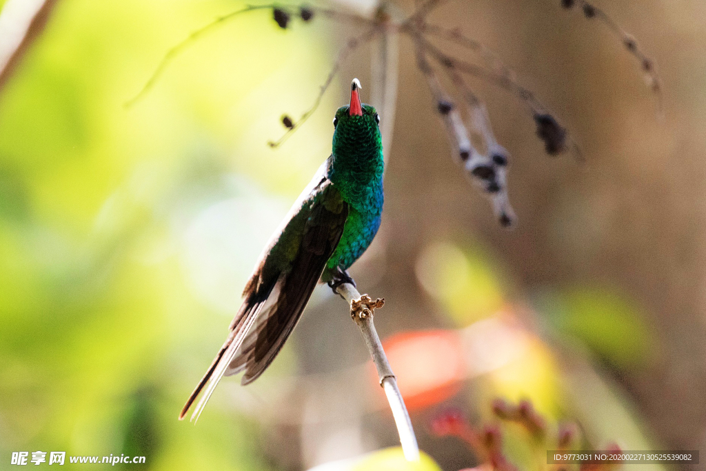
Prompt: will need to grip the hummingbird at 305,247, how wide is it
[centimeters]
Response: Around 2.3 cm

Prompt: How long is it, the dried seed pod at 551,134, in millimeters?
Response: Around 12 mm

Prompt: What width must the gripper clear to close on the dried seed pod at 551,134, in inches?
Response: Around 0.3 in

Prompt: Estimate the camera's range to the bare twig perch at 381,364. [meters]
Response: Around 0.155 m

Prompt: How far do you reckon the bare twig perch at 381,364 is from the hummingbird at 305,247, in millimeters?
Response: Around 39 mm

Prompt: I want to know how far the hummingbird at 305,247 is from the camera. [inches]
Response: Around 7.1 in

